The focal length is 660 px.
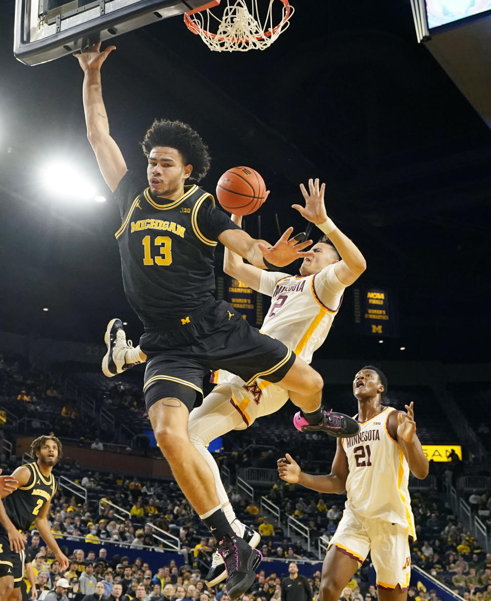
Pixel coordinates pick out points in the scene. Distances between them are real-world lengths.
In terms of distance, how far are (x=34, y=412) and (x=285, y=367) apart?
18506 mm

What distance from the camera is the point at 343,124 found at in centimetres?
1614

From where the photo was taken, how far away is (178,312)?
4191 mm

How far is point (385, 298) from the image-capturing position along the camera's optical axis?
75.6 feet

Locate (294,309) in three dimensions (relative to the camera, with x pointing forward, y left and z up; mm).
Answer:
(5484, -408, -72)

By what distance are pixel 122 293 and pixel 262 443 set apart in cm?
795

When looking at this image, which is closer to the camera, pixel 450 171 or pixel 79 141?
pixel 79 141

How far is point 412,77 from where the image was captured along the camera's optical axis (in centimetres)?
1343

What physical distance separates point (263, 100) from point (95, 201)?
17.5 feet

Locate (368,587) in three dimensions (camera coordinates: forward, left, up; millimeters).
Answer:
(14266, -2643, -6177)

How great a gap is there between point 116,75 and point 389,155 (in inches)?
278

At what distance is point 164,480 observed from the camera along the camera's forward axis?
23062mm

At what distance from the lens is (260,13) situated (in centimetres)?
1075

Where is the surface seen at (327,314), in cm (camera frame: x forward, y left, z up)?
(546, -67, -11)

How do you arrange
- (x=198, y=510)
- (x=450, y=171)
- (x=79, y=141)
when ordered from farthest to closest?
(x=450, y=171) > (x=79, y=141) > (x=198, y=510)

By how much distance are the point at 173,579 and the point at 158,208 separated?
10.6 metres

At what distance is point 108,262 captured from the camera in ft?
72.0

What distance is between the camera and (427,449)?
28.9m

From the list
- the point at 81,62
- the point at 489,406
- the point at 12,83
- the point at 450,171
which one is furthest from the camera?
the point at 489,406

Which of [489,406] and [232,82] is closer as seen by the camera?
[232,82]

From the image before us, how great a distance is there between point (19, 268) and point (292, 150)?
11.2m

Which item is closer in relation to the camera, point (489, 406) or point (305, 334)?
point (305, 334)

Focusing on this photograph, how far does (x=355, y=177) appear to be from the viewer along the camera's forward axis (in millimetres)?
16922
